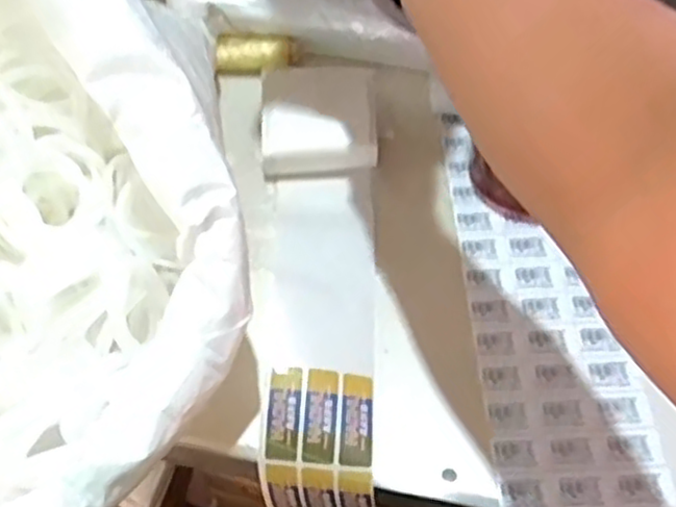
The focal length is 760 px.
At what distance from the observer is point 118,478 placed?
399 mm

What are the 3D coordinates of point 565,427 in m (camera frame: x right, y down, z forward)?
(0.148, 0.114, 0.496)

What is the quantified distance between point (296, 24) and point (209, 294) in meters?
0.327

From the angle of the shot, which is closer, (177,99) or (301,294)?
(177,99)

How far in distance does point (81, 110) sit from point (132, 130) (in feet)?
0.255

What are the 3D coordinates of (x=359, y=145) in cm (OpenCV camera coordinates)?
(1.6, -8.3, 60.3)

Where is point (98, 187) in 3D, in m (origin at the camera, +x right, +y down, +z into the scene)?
(-0.155, -0.042, 0.490)

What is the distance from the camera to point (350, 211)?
0.587 metres

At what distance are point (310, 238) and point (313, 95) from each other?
0.130 m

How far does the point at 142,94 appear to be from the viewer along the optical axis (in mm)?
435

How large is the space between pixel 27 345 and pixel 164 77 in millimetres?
191

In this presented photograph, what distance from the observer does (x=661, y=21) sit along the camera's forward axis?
1.047 feet

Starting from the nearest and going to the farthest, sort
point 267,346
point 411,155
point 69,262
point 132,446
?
point 132,446
point 69,262
point 267,346
point 411,155

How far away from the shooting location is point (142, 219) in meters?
0.488

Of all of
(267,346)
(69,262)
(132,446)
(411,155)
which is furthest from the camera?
(411,155)

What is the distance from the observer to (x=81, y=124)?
0.496m

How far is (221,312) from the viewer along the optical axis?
430 millimetres

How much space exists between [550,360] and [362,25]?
323mm

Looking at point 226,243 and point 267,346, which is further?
point 267,346

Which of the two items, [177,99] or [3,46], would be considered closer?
[177,99]

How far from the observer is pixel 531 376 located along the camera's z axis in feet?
1.687

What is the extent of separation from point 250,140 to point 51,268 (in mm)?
229

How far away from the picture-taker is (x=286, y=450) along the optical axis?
48.1cm
